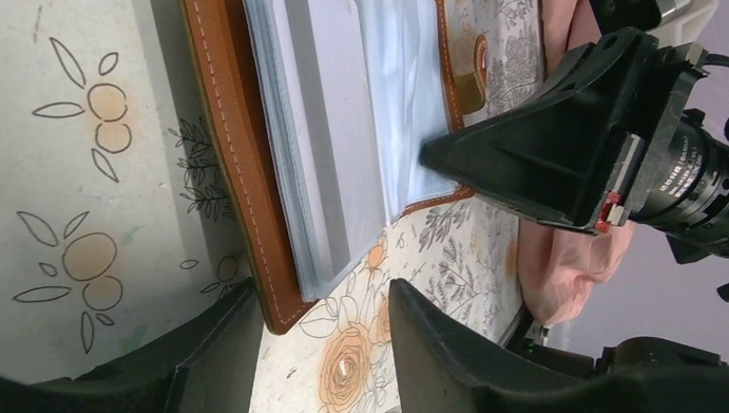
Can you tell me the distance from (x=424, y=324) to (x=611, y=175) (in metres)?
0.160

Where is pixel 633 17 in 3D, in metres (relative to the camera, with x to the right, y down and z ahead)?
(0.148, -0.104, 0.264)

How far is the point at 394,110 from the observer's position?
0.195 m

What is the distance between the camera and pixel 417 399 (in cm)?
10.2

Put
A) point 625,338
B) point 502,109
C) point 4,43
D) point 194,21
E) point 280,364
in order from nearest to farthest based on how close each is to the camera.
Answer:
point 4,43, point 194,21, point 280,364, point 502,109, point 625,338

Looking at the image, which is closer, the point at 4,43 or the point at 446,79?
the point at 4,43

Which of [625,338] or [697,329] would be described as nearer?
[697,329]

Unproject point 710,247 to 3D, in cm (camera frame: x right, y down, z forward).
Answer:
(19.9, 2.4, 27.3)

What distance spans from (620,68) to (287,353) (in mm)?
204

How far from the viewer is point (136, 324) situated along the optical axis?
11.3 centimetres

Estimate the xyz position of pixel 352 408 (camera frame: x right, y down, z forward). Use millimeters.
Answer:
(-5, 93, 204)

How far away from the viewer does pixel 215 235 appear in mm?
134

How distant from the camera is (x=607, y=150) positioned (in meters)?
0.223

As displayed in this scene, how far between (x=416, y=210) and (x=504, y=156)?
4.9 centimetres

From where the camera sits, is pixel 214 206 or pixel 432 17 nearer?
pixel 214 206

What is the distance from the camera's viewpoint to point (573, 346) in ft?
2.297

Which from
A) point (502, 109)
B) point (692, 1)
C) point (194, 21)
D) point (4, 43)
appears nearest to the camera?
point (4, 43)

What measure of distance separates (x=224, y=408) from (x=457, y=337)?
52mm

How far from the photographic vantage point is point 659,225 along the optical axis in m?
0.264

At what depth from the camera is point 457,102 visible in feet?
0.820

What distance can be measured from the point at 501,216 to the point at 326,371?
0.241 meters

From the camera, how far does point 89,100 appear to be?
0.100 m

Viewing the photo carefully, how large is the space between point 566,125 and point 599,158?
22 millimetres
